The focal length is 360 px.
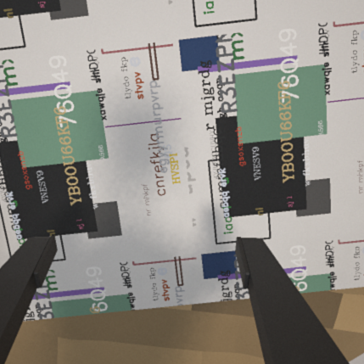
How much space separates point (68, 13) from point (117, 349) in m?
0.199

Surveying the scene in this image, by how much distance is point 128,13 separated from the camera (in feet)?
0.600

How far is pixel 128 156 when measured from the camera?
0.663 ft

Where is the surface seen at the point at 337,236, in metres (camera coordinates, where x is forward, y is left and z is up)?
(0.216, -0.091, -0.032)

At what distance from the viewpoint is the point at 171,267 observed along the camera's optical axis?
0.220m

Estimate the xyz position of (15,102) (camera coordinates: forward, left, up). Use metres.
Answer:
(0.194, 0.090, 0.043)

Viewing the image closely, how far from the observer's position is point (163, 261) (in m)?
0.219

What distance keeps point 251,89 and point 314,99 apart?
0.113 ft

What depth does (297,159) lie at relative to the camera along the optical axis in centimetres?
20.4

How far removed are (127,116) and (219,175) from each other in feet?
0.201

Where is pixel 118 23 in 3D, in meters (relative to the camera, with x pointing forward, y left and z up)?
(0.184, 0.033, 0.082)

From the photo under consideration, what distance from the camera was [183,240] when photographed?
0.215 metres

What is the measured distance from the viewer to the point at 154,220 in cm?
21.2

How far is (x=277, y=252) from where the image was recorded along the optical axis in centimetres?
21.8

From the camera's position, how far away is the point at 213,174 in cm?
20.6
